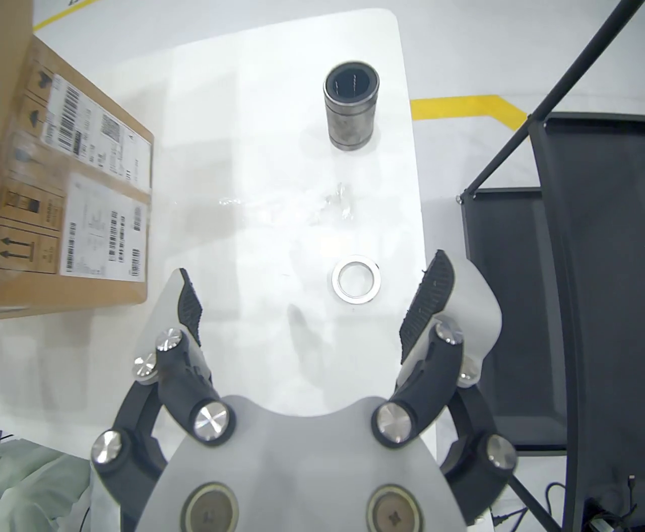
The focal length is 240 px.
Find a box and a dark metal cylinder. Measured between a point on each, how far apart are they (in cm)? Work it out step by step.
Box: pixel (74, 157), depth ≈ 21.9 cm
Dark metal cylinder: pixel (350, 87), depth ≈ 23.0 cm
Difference across the image ≈ 27.7 cm
Depth difference = 23.0 − 21.9 = 1.1 cm
Total distance = √(difference across the image² + depth difference²) = √(27.7² + 1.1²) = 27.7 cm
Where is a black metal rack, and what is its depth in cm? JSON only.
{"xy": [527, 237], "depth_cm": 70.8}
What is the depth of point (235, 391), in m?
0.259
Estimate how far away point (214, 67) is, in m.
0.331
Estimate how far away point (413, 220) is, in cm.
25.3
